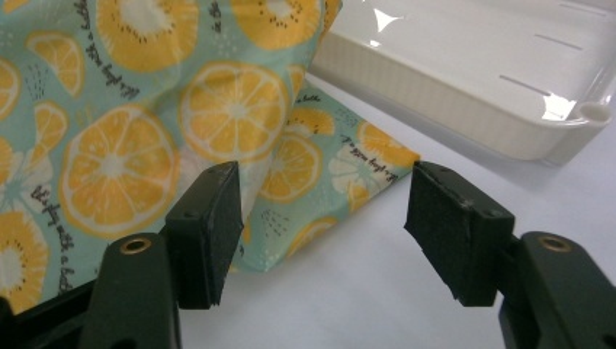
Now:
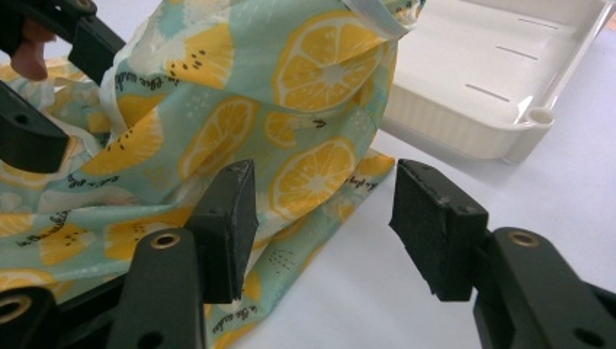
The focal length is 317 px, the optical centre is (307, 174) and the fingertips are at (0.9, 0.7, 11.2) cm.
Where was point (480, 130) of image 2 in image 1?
[520, 126]
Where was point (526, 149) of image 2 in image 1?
[572, 149]
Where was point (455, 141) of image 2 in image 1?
[489, 138]
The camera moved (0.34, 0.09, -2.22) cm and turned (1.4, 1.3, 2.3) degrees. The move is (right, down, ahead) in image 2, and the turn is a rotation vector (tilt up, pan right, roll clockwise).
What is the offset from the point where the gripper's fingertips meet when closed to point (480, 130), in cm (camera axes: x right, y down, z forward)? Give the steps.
Match in image 1: (520, 126)
Lens distortion: small
With the camera's turn undone = (520, 126) rotated by (-1.4, -1.3, -2.3) degrees = (507, 126)
Disparity in x = 507 - 480 = 27 px
Pixels from centre = 507 - 307 = 200 px
Depth = (focal length × move right - pixels from centre × move ahead) / disparity = (317 × 0.34 - 200 × (-2.22)) / 27 = (107.78 - (-444)) / 27 = 551.78 / 27 = 20.4 cm
Right of the camera = (x - centre x) × depth / focal length = (480 - 307) × 20.4 / 317 = 11.1 cm
Down from the camera = (y - centre y) × depth / focal length = (130 - 174) × 20.4 / 317 = -2.8 cm
Offset = (right, down, depth) - fingertips = (11.1, -2.8, 20.4) - (0.9, 0.7, 11.2) = (10.2, -3.5, 9.2) cm
Would the fingertips close on that exact spot? no
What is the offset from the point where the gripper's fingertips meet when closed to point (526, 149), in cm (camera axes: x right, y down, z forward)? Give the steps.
Match in image 1: (572, 149)
Lens distortion: small
With the camera's turn undone = (572, 149) rotated by (-1.4, -1.3, -2.3) degrees = (558, 147)
Disparity in x = 558 - 526 = 32 px
Pixels from centre = 558 - 307 = 251 px
Depth = (focal length × move right - pixels from centre × move ahead) / disparity = (317 × 0.34 - 251 × (-2.22)) / 32 = (107.78 - (-557.22)) / 32 = 665 / 32 = 20.8 cm
Right of the camera = (x - centre x) × depth / focal length = (526 - 307) × 20.8 / 317 = 14.4 cm
Down from the camera = (y - centre y) × depth / focal length = (149 - 174) × 20.8 / 317 = -1.6 cm
Offset = (right, down, depth) - fingertips = (14.4, -1.6, 20.8) - (0.9, 0.7, 11.2) = (13.5, -2.3, 9.6) cm
Would the fingertips close on that exact spot? no
